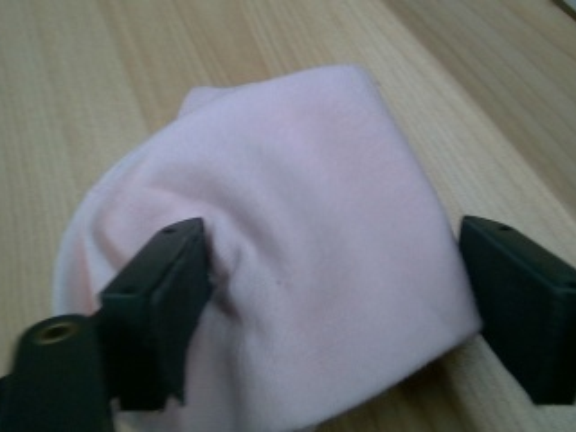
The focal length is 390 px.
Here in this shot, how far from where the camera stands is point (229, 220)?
0.092 metres

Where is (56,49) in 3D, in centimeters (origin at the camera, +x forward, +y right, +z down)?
(15.3, -8.9, -6.4)

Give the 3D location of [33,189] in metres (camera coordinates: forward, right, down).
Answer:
(0.129, -0.083, -0.009)

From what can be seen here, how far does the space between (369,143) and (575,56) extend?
0.307 ft

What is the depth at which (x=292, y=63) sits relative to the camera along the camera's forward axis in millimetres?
139

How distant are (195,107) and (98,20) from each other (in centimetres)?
6.5

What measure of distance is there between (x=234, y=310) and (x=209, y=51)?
102 millimetres

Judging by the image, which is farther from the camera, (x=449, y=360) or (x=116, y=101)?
(x=116, y=101)

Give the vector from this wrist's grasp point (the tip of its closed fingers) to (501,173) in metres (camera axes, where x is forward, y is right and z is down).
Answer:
(0.004, 0.052, -0.021)

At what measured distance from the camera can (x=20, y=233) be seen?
124mm

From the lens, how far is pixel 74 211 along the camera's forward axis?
12.5 cm

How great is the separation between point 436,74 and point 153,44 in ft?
0.342

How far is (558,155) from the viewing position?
0.116 meters

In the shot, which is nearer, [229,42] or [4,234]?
[4,234]

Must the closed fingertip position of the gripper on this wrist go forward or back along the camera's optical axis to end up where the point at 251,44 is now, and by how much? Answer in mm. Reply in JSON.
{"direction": "forward", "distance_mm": 32}

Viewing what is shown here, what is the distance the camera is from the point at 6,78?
14.9cm

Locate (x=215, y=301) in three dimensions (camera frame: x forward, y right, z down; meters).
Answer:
(0.089, -0.016, 0.019)

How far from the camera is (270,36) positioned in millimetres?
145

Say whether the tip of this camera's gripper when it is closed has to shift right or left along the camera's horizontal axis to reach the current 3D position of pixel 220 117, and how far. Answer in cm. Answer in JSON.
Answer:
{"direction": "left", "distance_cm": 2.9}

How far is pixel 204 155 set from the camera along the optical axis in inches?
3.75

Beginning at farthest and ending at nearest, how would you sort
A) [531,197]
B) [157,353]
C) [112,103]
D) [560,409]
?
1. [112,103]
2. [531,197]
3. [560,409]
4. [157,353]

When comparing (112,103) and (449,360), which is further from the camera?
(112,103)

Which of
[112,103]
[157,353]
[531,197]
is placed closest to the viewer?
[157,353]

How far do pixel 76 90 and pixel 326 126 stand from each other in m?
0.102

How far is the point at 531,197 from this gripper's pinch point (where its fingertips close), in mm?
61

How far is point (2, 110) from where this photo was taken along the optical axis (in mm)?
144
